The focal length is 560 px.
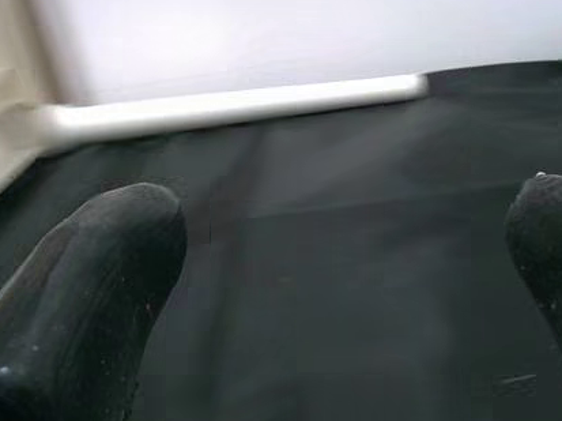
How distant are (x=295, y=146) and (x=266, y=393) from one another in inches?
10.90

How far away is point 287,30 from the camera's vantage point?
0.591 m

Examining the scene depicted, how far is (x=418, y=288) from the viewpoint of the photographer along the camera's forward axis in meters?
0.280

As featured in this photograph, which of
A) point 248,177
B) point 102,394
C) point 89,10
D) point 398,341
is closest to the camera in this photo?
point 102,394

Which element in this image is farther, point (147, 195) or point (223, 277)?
point (223, 277)

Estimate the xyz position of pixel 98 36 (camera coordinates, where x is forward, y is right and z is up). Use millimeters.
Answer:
(603, -201, 193)

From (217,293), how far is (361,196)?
0.129 m

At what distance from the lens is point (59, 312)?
63 mm

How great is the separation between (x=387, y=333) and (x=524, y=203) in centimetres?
17.3

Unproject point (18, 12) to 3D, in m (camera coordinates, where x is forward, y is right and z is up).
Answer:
(0.520, -0.250, 0.188)

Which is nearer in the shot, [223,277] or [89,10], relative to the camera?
[223,277]

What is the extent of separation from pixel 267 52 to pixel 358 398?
0.452 metres

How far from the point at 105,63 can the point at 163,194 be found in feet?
1.883

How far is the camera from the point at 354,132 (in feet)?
1.604

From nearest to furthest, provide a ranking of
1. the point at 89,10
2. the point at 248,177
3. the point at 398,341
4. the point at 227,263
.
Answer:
1. the point at 398,341
2. the point at 227,263
3. the point at 248,177
4. the point at 89,10

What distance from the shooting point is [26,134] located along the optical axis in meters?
0.505

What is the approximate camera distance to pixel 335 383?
235 mm

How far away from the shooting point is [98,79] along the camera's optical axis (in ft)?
2.046

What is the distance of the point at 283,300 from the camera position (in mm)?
289

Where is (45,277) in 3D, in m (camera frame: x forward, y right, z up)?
(0.066, -0.028, -0.008)

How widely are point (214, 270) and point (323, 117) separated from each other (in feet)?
0.840

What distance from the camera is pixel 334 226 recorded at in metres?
0.347

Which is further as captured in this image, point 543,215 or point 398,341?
point 398,341
